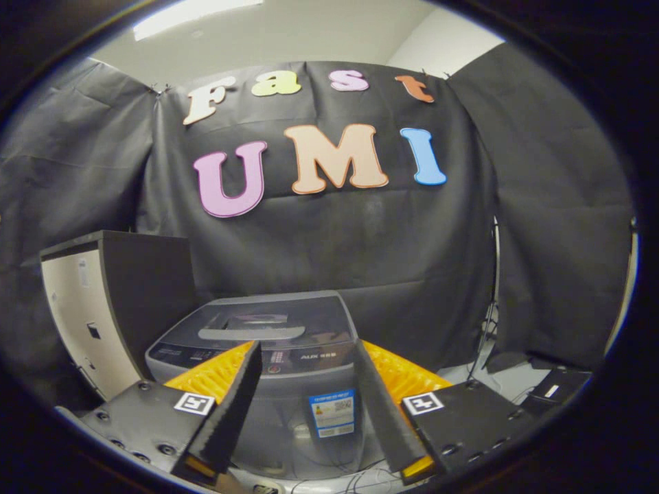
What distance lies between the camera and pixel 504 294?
2.504 ft

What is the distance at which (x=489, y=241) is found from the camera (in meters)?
0.76

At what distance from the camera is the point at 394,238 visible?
722mm

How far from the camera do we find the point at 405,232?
725 millimetres

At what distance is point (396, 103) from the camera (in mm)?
750

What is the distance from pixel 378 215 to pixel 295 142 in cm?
40.7

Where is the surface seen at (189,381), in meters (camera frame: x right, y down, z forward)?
(-0.066, 0.074, 0.074)

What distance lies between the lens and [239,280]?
0.69 metres

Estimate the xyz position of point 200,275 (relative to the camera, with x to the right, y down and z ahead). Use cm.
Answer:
(-45.0, 11.1, 68.9)

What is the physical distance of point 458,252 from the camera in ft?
2.44

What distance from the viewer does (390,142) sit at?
0.73 m

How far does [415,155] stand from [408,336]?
2.498 feet

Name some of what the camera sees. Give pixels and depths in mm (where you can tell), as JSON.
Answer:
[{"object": "tall cabinet", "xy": [110, 309]}, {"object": "black wall cloth", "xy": [316, 232], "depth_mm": 708}, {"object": "washing machine lid", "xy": [261, 326]}, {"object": "small dark box", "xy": [556, 391]}, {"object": "ceiling panel", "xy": [192, 14]}]

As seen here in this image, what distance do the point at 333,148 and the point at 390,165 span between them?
205 mm

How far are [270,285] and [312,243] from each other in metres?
0.20
